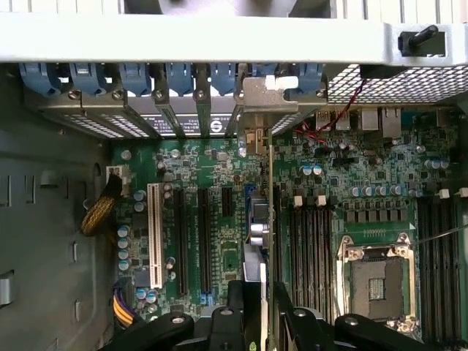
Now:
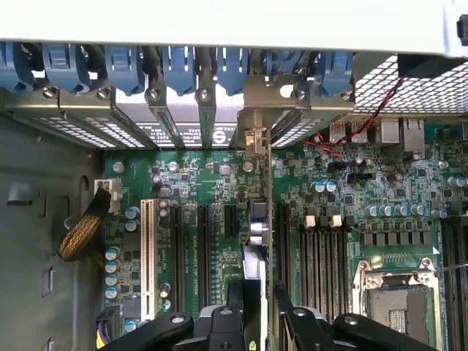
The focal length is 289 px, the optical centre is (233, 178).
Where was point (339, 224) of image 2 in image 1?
[324, 203]
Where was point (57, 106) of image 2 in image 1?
[80, 106]
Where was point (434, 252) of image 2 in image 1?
[411, 228]
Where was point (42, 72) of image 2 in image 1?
[67, 78]
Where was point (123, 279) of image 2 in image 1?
[134, 254]
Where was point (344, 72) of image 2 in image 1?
[316, 73]
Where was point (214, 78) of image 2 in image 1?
[208, 79]
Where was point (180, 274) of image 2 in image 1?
[183, 249]
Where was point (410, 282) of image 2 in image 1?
[388, 254]
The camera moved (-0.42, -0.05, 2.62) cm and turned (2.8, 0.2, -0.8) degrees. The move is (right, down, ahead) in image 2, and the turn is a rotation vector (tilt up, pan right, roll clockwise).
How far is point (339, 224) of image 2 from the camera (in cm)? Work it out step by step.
Match in image 1: (324, 203)
Lens distortion: small
Corrected for the turn = (324, 203) rotated by (-2.8, -0.2, 0.8) degrees = (323, 219)
Disparity in x = 323 − 339 = -16 px
Pixels from centre = 323 − 233 = 90 px
Depth = (focal length × move right − pixels from centre × move ahead) ÷ disparity = (289 × (-0.42) − 90 × 2.62) ÷ (-16) = (-121.38 − 235.8) ÷ (-16) = -357.18 ÷ (-16) = 22.3 cm
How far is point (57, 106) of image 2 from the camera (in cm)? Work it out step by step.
Match in image 1: (80, 106)
Lens distortion: small
Corrected for the turn = (80, 106) rotated by (-2.8, -0.2, 0.8) degrees = (81, 119)
Disparity in x = 81 − 57 = 24 px
Pixels from centre = 81 − 233 = -152 px
Depth = (focal length × move right − pixels from centre × move ahead) ÷ disparity = (289 × (-0.42) − (-152) × 2.62) ÷ 24 = (-121.38 − (-398.24)) ÷ 24 = 276.86 ÷ 24 = 11.5 cm
